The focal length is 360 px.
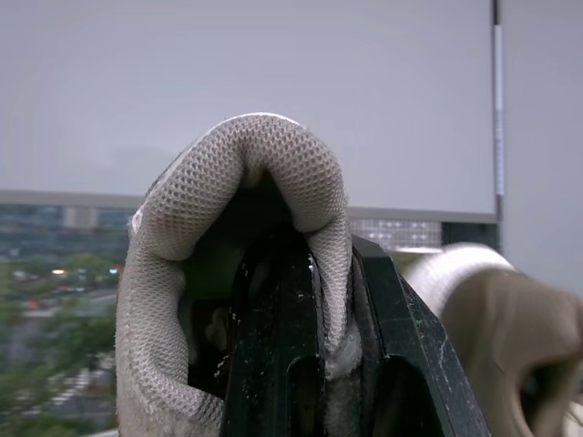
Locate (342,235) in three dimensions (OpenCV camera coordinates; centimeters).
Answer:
(1.0, 0.3, 7.5)

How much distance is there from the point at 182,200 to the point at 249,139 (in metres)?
0.017

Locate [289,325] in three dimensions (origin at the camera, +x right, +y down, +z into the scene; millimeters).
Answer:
(-1, 18, 61)

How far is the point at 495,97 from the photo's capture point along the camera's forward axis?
981 mm

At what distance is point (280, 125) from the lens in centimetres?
6.8

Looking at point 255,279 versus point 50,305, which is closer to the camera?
point 255,279

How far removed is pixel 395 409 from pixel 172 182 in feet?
0.186

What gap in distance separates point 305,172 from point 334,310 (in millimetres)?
27

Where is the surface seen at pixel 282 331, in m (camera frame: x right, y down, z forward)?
(-0.002, 0.019, 0.061)

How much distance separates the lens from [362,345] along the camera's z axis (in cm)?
6.7

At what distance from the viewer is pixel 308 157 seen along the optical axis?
6.8cm

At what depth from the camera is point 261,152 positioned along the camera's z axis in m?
0.068

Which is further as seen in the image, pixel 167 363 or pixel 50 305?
pixel 50 305

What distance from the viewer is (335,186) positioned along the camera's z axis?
0.071 m

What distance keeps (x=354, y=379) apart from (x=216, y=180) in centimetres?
4.5

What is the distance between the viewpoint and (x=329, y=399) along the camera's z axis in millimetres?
66

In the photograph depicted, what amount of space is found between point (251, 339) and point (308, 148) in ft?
0.119

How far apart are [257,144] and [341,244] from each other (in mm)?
26

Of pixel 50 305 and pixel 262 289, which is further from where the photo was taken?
pixel 50 305

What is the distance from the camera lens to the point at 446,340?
0.064 metres

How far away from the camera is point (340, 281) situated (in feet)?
0.234
